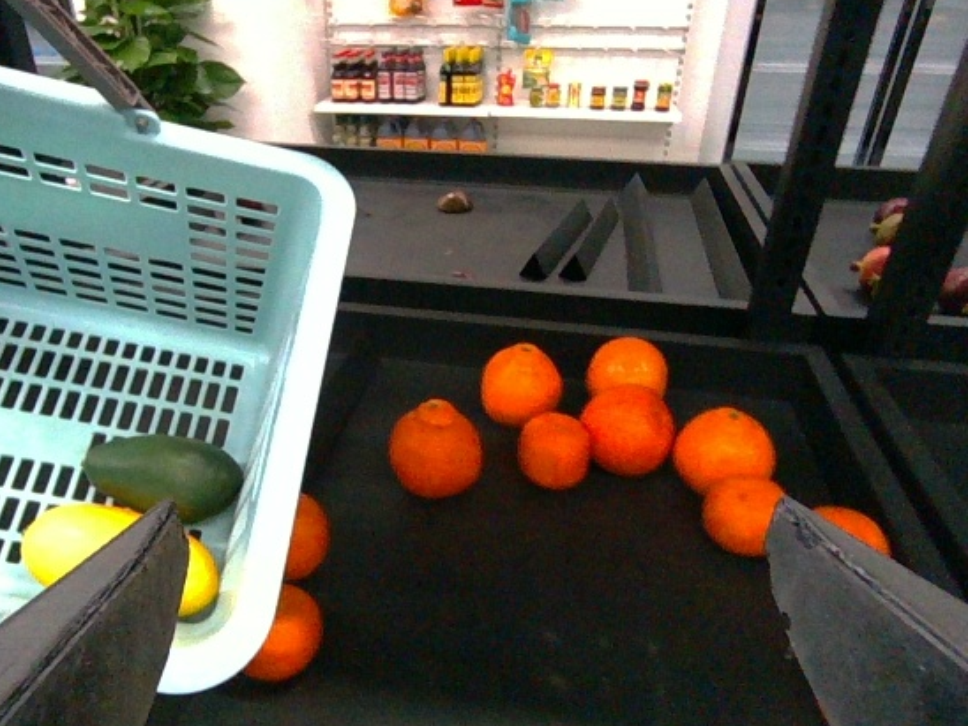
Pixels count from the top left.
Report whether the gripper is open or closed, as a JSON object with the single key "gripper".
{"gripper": "open"}
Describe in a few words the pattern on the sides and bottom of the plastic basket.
rows of rectangular slots
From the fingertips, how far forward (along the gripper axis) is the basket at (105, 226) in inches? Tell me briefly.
It's 14.3 inches.
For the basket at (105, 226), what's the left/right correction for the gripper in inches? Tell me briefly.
From here, 8.0 inches left.
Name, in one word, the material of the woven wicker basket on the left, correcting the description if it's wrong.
Plastic
